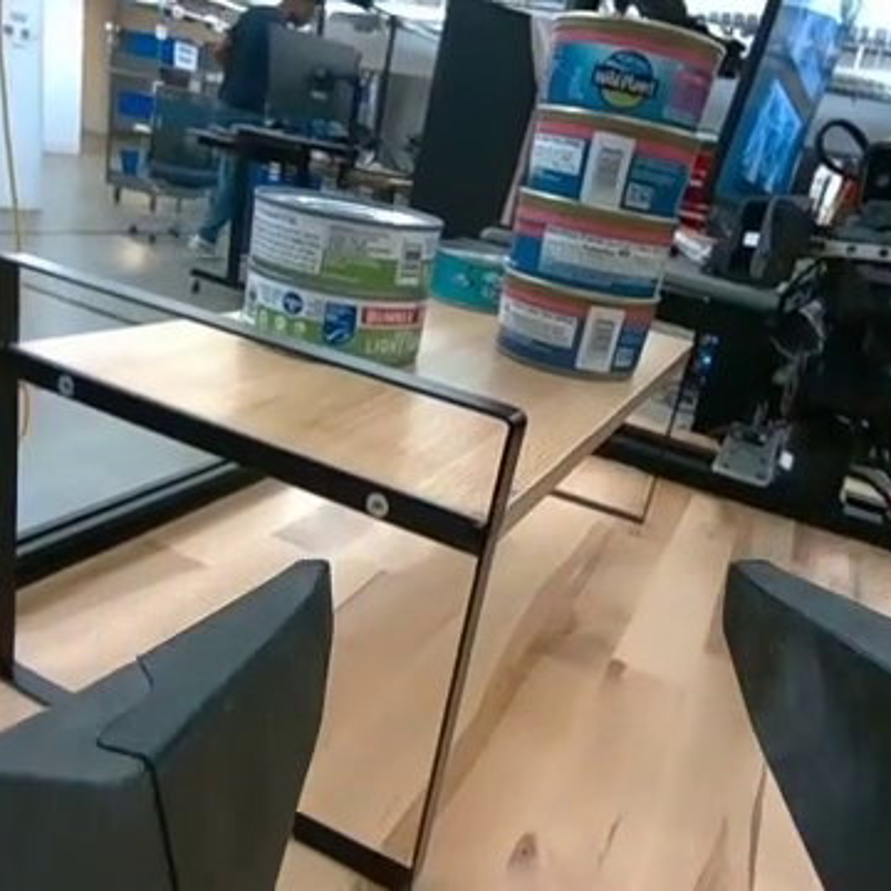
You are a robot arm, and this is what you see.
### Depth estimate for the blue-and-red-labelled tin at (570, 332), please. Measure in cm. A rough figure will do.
40 centimetres

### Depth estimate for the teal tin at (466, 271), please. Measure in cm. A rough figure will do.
53 centimetres

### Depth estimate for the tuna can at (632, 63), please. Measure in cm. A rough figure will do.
36 centimetres

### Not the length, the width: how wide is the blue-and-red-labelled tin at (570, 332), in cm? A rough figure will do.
4 centimetres

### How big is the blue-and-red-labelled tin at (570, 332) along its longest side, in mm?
74 millimetres

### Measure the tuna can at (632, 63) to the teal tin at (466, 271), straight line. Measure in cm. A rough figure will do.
19 centimetres

